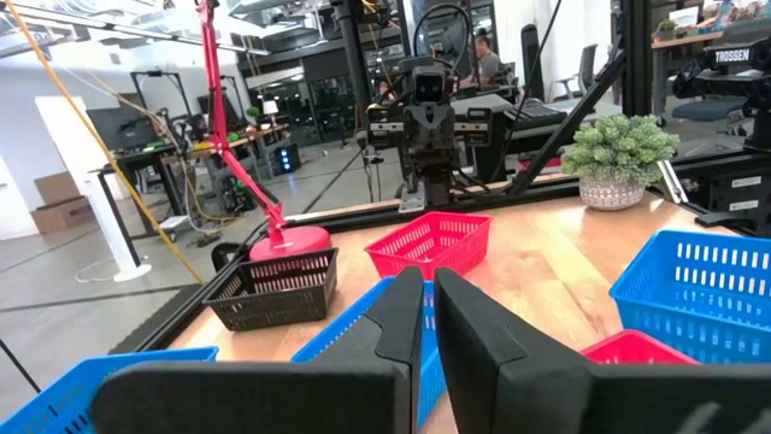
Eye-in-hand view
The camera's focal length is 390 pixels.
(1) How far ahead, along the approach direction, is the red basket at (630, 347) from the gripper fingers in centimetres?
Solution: 12.4 centimeters
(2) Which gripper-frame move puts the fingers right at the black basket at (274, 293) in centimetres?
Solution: Left: 14.6 centimeters, down: 18.2 centimeters and forward: 30.6 centimeters
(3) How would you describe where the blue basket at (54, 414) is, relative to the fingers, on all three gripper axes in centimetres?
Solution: Left: 30.5 centimeters, down: 22.1 centimeters and forward: 16.5 centimeters
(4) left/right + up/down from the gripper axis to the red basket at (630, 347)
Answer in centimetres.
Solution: Right: 15.6 centimeters and down: 11.7 centimeters
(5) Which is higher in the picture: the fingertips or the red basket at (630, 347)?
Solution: The fingertips
